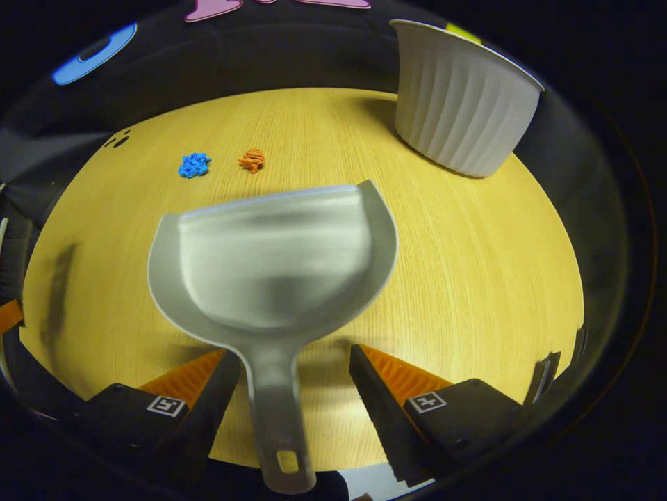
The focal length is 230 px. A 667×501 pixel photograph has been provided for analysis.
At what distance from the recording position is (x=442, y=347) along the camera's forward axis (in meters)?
0.16

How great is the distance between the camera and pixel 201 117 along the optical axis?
0.986ft

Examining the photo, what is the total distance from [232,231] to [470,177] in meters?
0.33

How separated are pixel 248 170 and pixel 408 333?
248 mm

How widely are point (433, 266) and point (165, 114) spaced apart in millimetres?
640

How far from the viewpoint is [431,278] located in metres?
0.18

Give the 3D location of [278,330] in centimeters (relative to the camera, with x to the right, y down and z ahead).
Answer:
(-3.7, 6.5, 14.5)

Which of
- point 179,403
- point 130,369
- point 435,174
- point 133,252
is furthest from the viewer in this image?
point 435,174

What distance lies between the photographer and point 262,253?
176 millimetres

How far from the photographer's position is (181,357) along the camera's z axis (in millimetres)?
127

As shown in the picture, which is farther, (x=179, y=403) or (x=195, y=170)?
(x=195, y=170)

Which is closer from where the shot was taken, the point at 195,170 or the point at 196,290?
the point at 196,290

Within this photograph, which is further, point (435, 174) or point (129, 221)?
point (435, 174)

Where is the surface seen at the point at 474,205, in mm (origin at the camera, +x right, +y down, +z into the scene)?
(185, -65, 240)

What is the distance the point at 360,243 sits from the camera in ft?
0.61

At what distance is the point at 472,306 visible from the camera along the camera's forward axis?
6.94 inches

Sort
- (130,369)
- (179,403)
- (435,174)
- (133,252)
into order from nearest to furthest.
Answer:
(179,403)
(130,369)
(133,252)
(435,174)

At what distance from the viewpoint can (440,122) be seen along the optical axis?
8.07 inches

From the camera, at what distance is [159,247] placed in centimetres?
14.4

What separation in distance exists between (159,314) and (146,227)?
11.6 cm

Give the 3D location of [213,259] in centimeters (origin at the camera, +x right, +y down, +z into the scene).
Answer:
(-10.1, 0.8, 16.9)

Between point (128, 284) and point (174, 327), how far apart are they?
7.9 cm

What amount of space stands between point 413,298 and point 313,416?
0.13 m
